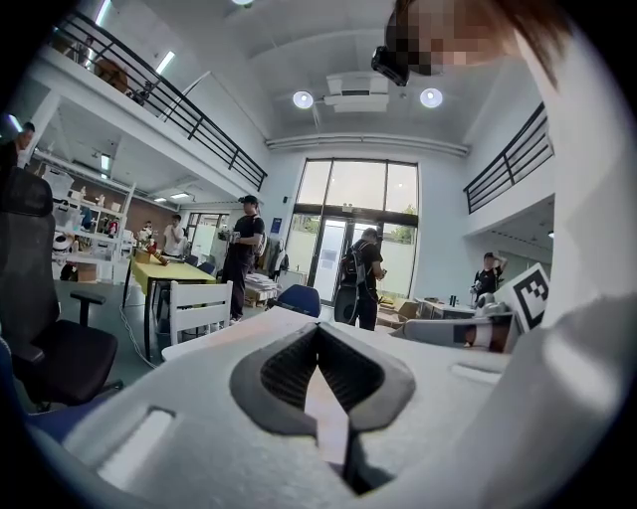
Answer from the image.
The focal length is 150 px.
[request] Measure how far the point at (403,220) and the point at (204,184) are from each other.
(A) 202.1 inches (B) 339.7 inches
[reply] A
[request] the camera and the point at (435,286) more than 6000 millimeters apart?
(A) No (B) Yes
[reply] A
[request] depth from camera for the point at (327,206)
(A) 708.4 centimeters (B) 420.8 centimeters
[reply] B
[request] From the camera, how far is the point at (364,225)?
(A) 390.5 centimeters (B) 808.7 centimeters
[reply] A
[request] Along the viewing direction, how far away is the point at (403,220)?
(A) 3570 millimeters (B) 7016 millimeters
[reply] A
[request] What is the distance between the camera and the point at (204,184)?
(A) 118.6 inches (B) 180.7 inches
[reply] A
